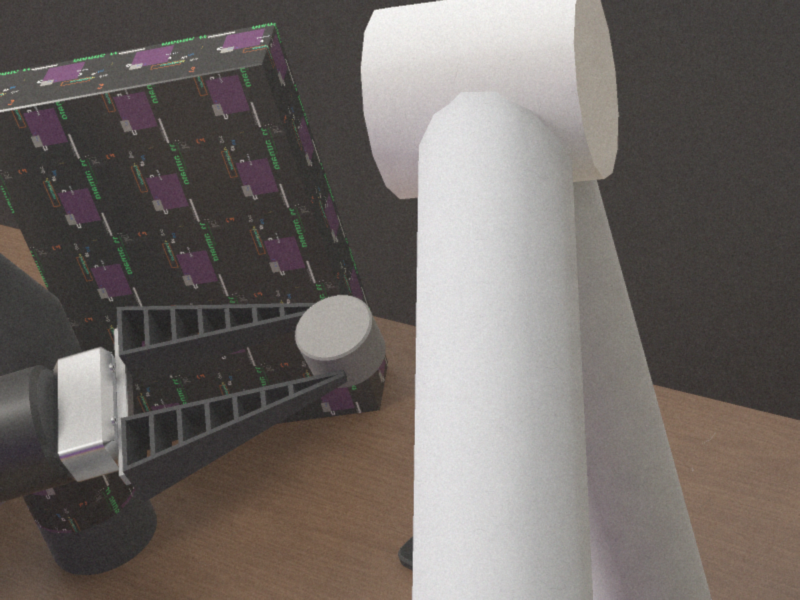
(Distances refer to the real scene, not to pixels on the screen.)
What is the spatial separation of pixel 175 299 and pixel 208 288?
0.086 ft

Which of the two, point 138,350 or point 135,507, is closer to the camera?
point 138,350

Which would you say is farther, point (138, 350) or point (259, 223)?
point (259, 223)

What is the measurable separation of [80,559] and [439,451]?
799mm

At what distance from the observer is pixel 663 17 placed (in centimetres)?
143.3

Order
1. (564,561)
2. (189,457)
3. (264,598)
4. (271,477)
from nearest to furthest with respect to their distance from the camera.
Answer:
(564,561) → (189,457) → (264,598) → (271,477)

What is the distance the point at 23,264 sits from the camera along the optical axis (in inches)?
62.48

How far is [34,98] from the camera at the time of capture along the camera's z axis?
1.175m

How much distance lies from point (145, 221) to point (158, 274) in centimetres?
4.4

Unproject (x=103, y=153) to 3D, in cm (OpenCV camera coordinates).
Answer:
(-19.3, -9.5, 118.5)

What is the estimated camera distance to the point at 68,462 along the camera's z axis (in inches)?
35.73

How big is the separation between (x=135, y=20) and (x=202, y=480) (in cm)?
71.6

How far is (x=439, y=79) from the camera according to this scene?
535 mm

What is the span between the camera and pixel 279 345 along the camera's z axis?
126.7 cm

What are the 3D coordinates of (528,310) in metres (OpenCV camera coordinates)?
(0.034, 0.003, 0.487)

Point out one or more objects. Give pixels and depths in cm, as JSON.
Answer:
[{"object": "box", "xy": [180, 200], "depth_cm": 120.1}]

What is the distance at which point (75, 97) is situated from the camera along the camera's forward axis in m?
1.162

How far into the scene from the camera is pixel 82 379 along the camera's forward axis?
93.1 centimetres
